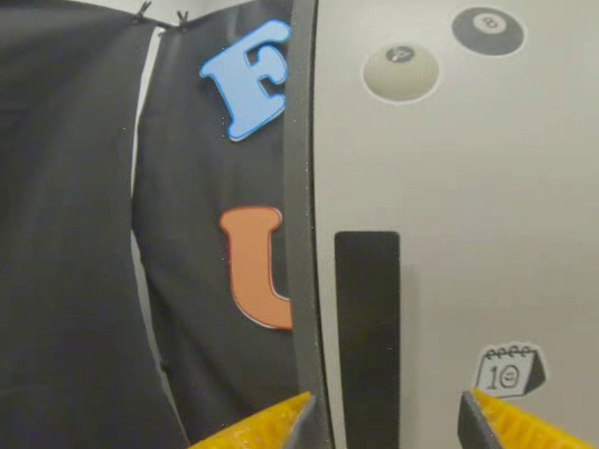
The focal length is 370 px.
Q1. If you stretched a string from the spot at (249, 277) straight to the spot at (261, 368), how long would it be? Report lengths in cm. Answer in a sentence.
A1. They're about 23.8 cm apart.

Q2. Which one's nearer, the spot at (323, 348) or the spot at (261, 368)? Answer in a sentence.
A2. The spot at (323, 348) is closer to the camera.

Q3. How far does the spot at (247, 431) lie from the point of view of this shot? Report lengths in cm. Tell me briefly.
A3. Looks like 10.3 cm.

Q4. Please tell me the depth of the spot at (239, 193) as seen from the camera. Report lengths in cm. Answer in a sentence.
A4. It's roughly 82.0 cm from the lens.

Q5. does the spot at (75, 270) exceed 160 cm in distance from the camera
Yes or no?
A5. No.

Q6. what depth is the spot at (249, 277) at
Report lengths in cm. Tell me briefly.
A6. Looks like 78.2 cm.

